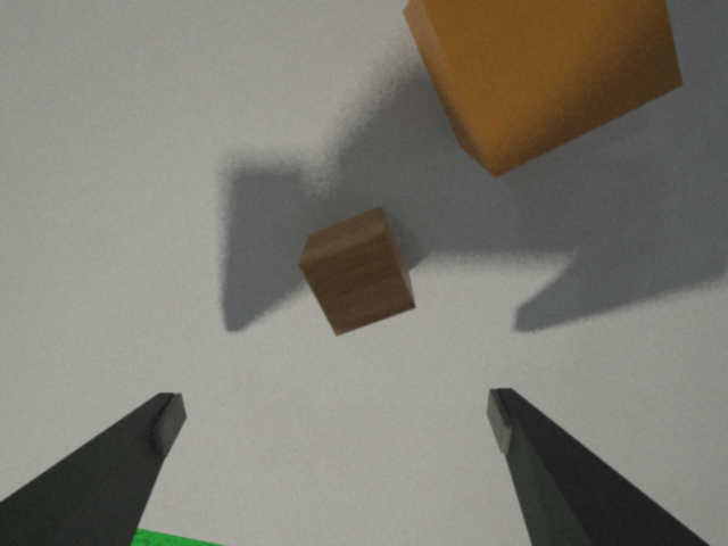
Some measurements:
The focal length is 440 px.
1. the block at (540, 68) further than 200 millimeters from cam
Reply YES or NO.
NO
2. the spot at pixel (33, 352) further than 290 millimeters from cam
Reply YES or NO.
NO
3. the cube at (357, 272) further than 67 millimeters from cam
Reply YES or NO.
YES
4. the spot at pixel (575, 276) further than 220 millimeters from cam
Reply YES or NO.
NO
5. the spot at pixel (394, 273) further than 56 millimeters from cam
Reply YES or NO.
YES
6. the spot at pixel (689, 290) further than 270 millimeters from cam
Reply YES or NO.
NO
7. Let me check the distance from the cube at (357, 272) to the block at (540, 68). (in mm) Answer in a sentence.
The straight-line distance between the cube at (357, 272) and the block at (540, 68) is 71 millimeters.
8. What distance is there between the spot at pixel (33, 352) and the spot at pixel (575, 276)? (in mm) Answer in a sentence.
The straight-line distance between the spot at pixel (33, 352) and the spot at pixel (575, 276) is 217 millimeters.
